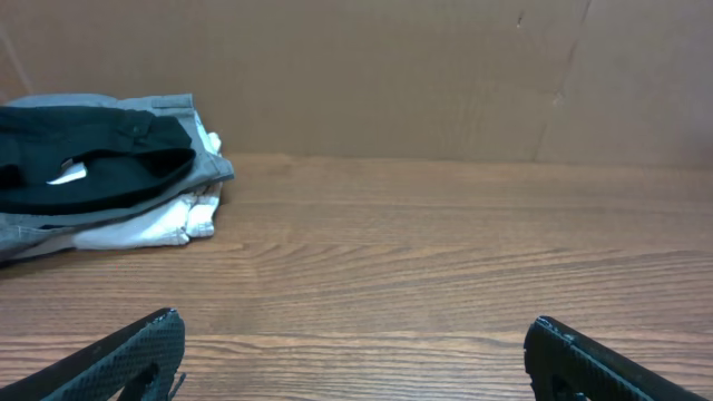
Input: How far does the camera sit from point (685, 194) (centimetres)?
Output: The depth is 56.9 cm.
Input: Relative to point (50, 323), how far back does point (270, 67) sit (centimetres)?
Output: It's 24.3 cm farther away.
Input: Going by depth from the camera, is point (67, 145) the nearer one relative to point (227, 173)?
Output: yes
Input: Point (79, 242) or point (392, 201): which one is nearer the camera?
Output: Point (79, 242) is nearer the lens.
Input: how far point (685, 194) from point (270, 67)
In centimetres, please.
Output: Best guess: 67.6 cm.
